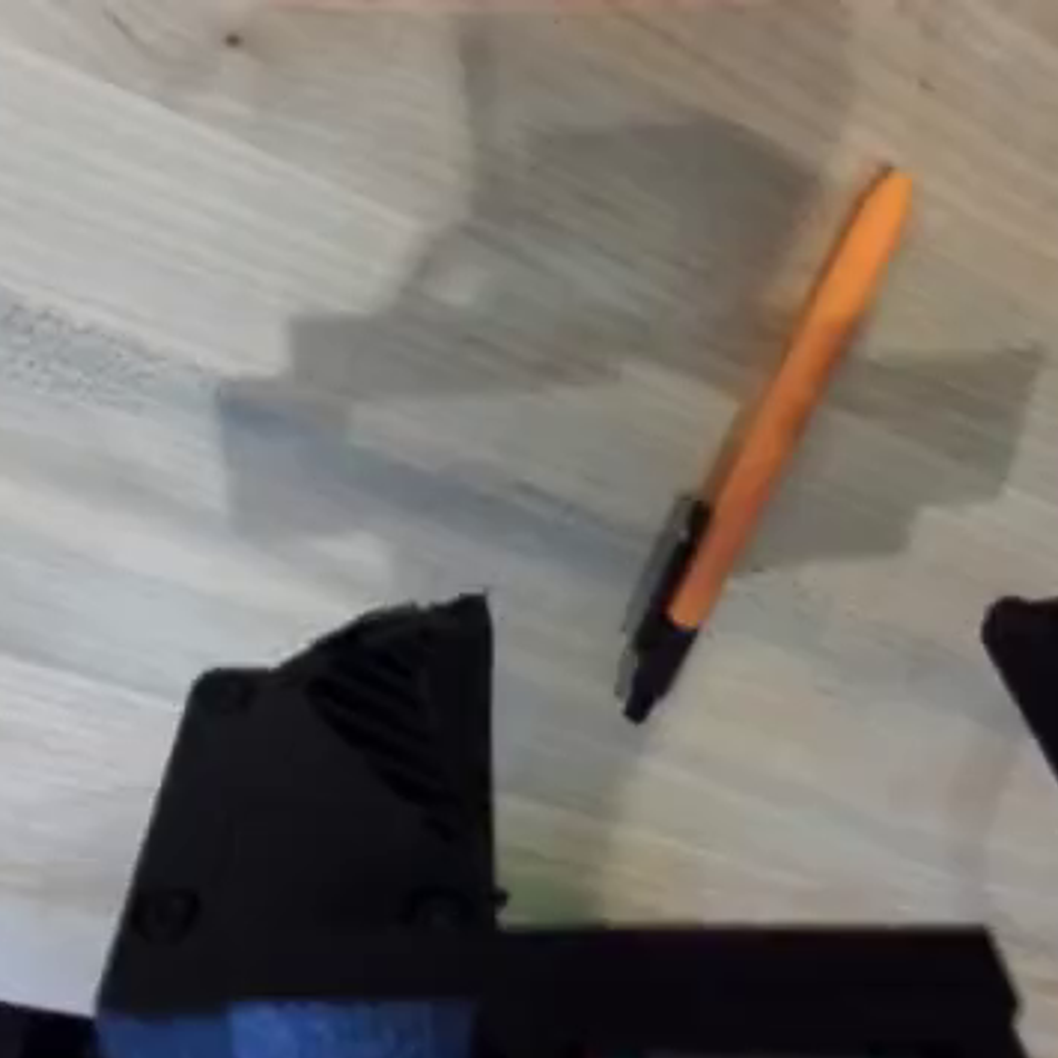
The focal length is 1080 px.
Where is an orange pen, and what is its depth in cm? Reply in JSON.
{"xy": [722, 520], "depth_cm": 25.6}
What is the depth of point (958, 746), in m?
0.32
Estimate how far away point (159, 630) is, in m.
0.26
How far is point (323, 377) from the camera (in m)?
0.23
